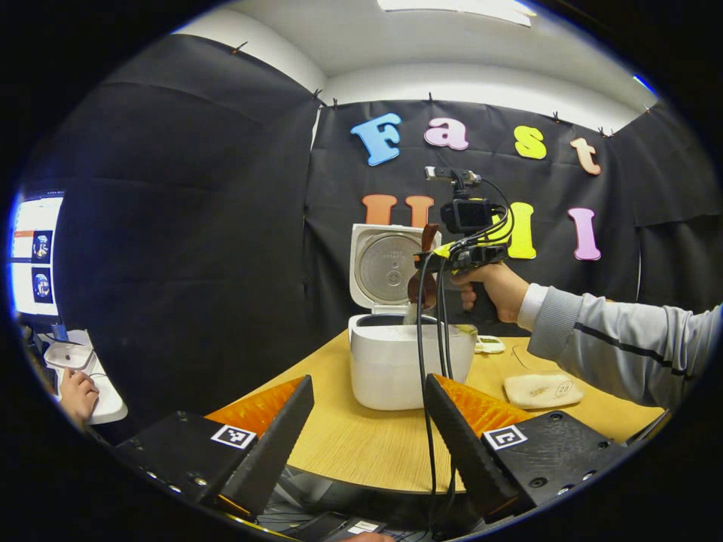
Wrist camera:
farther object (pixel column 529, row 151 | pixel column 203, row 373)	pixel column 529, row 151
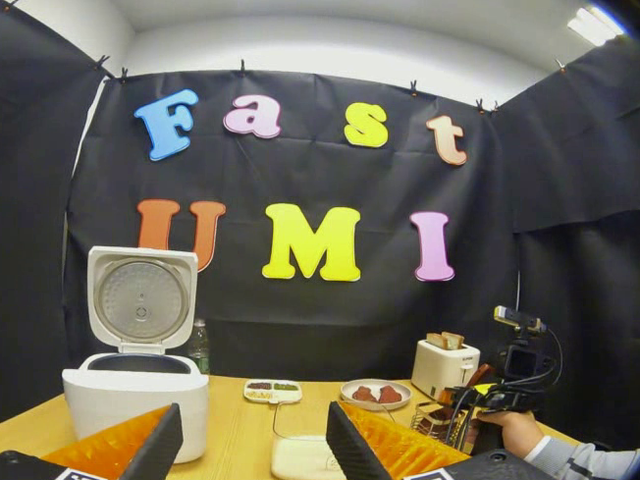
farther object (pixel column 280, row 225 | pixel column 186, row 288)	pixel column 280, row 225
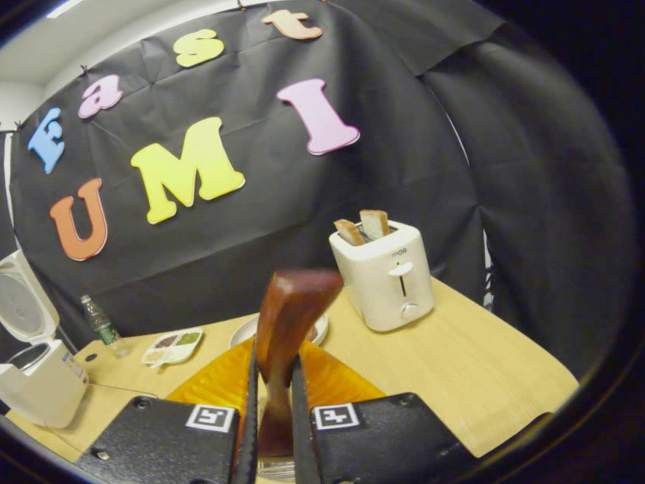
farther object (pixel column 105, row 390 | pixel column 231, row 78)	pixel column 231, row 78
